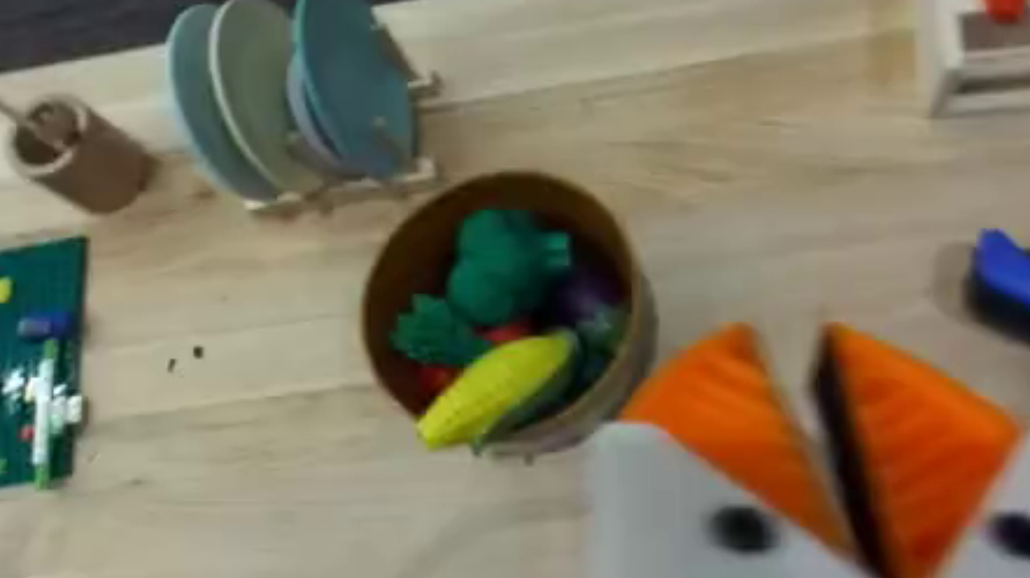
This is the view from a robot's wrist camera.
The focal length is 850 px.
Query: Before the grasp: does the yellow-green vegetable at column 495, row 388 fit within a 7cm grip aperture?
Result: Yes
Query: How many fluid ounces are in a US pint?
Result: There are 16 US fluid ounces in a US pint.
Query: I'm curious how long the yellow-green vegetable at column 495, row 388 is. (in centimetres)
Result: 8.7cm
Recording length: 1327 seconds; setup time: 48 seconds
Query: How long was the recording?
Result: The recording was 1327 seconds long.
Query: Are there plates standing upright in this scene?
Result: Yes, several plates are standing upright in a rack.
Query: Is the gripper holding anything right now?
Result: No, there is nothing between its fingers.
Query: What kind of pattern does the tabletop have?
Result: It has a pale wood-grain pattern.
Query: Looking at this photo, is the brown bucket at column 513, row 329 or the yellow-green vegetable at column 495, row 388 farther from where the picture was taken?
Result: The brown bucket
